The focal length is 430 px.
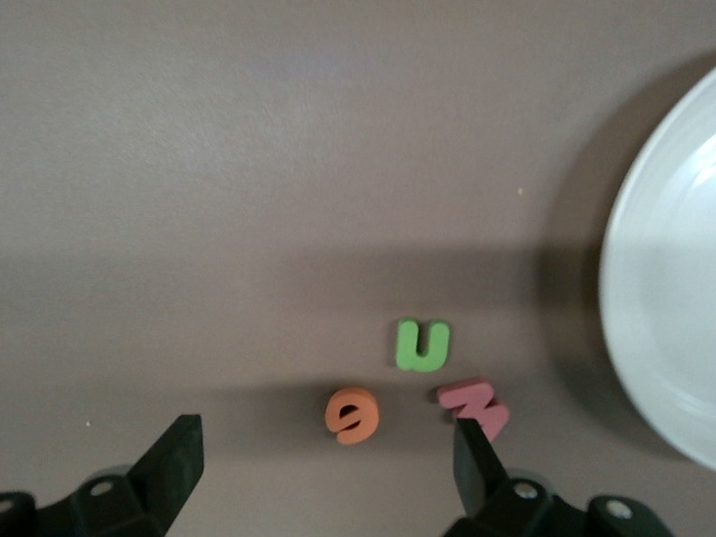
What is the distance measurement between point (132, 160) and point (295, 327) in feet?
0.351

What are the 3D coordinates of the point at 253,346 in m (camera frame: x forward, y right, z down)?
(0.209, -0.052, 0.037)

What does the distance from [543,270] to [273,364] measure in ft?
0.445

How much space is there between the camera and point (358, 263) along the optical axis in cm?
20.2

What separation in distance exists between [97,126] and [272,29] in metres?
0.090

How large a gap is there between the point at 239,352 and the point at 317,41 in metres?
0.147

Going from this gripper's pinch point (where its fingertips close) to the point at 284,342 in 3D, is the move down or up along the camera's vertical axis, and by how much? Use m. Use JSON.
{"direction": "up", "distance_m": 0.025}

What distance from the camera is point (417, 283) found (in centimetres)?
20.3

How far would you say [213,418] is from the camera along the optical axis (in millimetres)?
216

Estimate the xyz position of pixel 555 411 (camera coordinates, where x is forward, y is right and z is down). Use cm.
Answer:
(21.2, 9.6, 7.0)

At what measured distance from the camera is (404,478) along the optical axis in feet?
0.721

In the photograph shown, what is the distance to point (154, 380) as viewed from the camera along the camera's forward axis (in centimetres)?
21.3

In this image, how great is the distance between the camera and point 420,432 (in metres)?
0.216

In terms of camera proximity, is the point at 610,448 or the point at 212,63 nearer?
the point at 212,63

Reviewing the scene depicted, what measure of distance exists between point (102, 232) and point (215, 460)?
0.412 feet

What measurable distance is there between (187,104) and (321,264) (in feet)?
0.306

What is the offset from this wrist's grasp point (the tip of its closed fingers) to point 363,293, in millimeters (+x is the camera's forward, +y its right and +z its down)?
(41, 12, -49)

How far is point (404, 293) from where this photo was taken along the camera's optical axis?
204 millimetres

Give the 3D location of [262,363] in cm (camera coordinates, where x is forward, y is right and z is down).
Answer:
(21.1, -4.8, 4.5)

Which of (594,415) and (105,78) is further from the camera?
(594,415)

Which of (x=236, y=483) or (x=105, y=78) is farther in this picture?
(x=236, y=483)

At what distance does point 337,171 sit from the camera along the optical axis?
7.70 inches

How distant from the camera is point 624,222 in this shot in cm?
17.1

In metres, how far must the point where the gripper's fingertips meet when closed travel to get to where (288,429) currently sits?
0.062

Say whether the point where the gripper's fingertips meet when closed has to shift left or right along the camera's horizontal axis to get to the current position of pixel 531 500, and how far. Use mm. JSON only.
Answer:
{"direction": "right", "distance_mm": 51}
